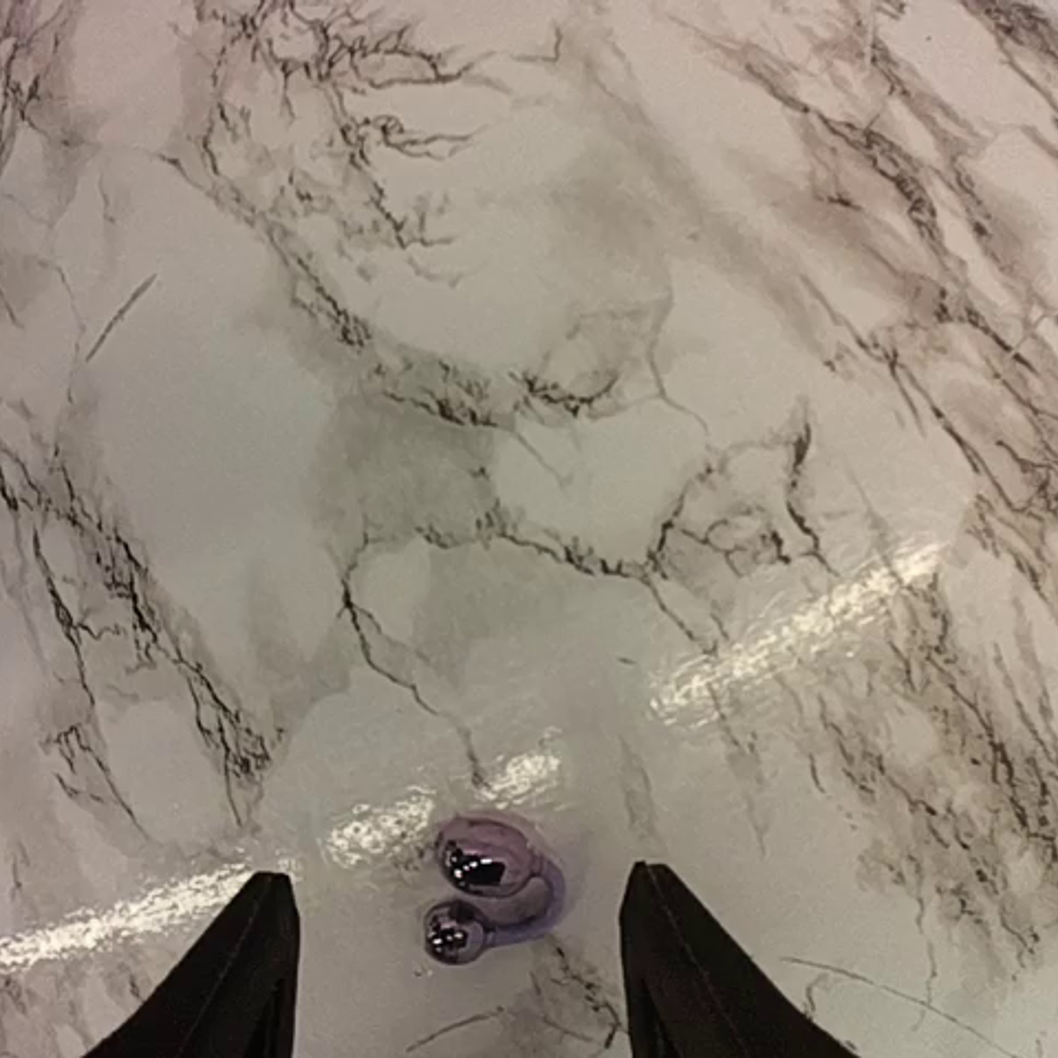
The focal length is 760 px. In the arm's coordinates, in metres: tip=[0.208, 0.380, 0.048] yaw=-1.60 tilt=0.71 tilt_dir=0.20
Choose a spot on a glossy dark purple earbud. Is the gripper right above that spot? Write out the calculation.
Glossy dark purple earbud: pixel (490, 860)
Spot straight below the gripper: (501, 856)
Offset right in the image ≈ -0.002 m
Offset up in the image ≈ 0.000 m
Image right, in the arm's axes = (cos(yaw), sin(yaw)) = (cos(-1.60), sin(-1.60)) = (-0.029, -1.000)
Image up, in the arm's axes = (-sin(yaw), cos(yaw)) = (1.000, -0.029)
Move = offset right * image right + offset up * image up = -0.002 * (-0.029, -1.000) + 0.000 * (1.000, -0.029) = (0.000, 0.002) m
Target = tip + move = (0.208, 0.380) + (0.000, 0.002) = (0.208, 0.382) m
Distance to move = sqrt(0.000^2 + 0.002^2) = 0.002 m
Lined up (within 0.02 m)? 0.002 < 0.02, so yes
